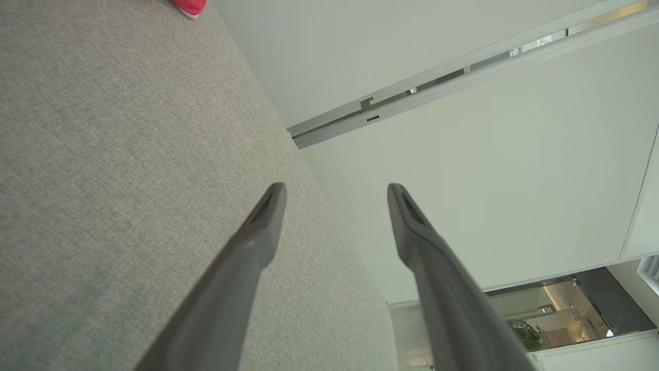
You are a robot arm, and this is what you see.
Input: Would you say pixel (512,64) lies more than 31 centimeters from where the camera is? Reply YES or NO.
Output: YES
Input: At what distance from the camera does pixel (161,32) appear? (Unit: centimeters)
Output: 21.8 centimeters
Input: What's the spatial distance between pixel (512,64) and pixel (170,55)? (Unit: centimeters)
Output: 71.5 centimeters
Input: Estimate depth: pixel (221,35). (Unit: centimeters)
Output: 32.0 centimeters
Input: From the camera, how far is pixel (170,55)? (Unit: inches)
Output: 8.7 inches
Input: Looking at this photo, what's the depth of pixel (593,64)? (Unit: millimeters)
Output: 570 millimeters
